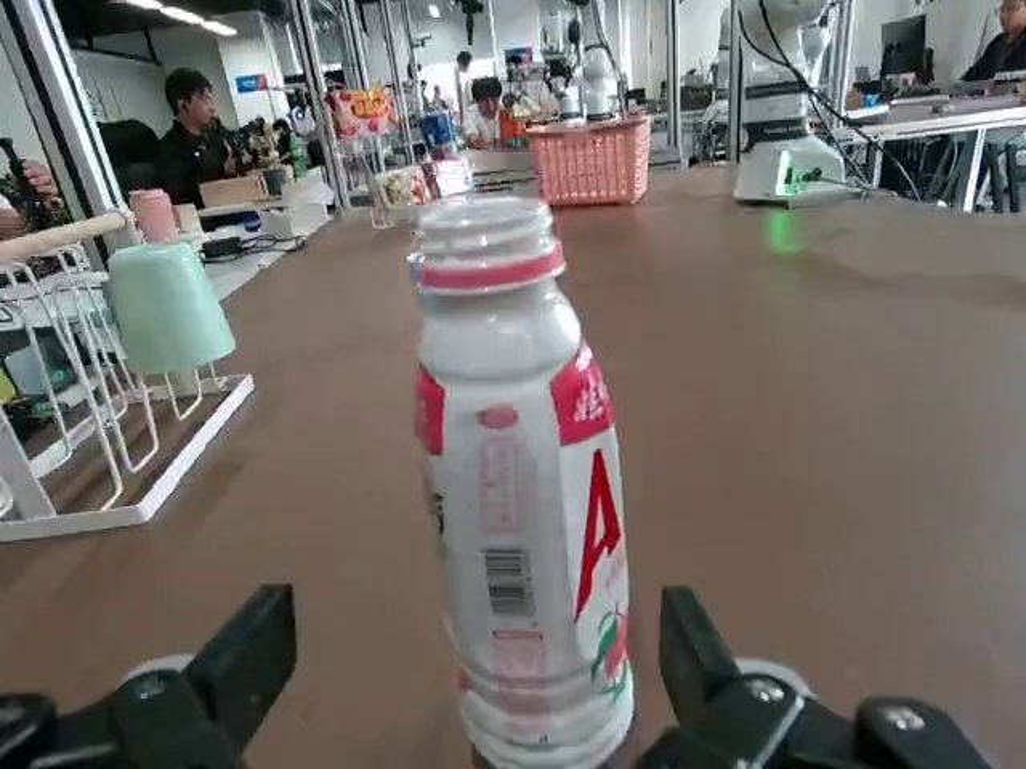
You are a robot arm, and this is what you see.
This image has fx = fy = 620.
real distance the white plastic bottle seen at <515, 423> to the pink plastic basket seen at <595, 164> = 1331mm
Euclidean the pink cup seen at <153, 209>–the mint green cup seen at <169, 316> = 1371mm
